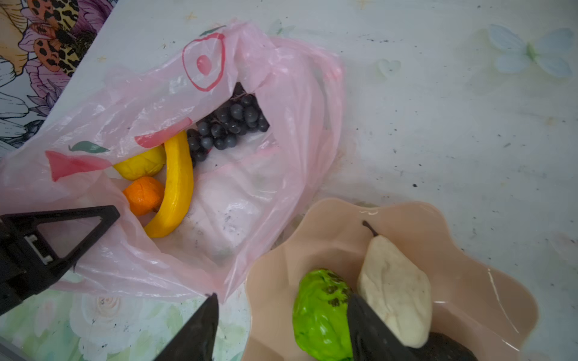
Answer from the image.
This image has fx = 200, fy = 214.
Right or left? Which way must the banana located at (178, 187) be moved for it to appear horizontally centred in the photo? Right.
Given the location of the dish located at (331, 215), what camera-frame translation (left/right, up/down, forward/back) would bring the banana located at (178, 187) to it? Right: 19 cm, then down: 3 cm, then back: 5 cm.
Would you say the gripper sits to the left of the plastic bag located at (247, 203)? Nope.
